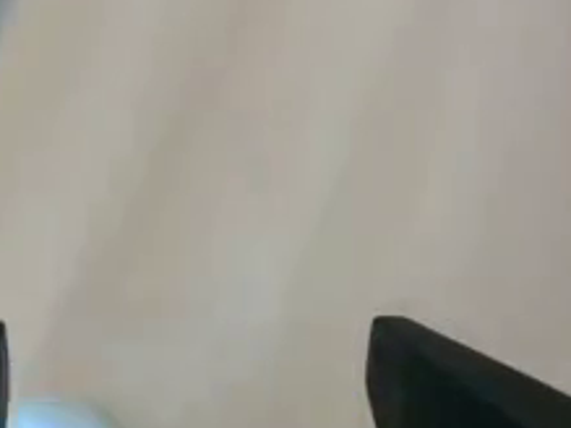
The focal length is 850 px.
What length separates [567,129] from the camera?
0.980 ft

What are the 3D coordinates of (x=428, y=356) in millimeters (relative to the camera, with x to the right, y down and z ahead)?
(15, 15, 96)

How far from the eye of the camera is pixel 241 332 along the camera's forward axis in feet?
0.736

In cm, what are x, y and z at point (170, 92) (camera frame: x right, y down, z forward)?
(-3.3, -3.4, 23.8)

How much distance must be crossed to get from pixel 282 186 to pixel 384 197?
0.088 feet

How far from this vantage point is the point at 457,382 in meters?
0.089

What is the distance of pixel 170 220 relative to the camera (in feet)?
0.756

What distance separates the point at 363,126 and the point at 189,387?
8.5 cm

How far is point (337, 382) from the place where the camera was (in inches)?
8.78

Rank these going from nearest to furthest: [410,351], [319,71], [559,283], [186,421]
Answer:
[410,351]
[186,421]
[319,71]
[559,283]

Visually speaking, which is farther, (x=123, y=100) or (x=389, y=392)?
(x=123, y=100)

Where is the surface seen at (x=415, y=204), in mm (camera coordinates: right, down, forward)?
(33, -2, 234)

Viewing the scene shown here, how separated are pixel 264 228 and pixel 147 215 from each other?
0.105 feet

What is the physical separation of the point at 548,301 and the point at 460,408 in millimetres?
218

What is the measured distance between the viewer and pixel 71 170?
0.232 metres

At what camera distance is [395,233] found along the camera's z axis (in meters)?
0.233

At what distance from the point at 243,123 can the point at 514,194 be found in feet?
0.292

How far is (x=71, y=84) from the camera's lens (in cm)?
23.8

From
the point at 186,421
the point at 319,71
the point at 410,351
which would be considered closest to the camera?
the point at 410,351

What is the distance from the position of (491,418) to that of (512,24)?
226 mm

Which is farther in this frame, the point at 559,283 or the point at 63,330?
the point at 559,283

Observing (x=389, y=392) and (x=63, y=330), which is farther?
(x=63, y=330)

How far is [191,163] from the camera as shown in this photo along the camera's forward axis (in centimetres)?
23.4
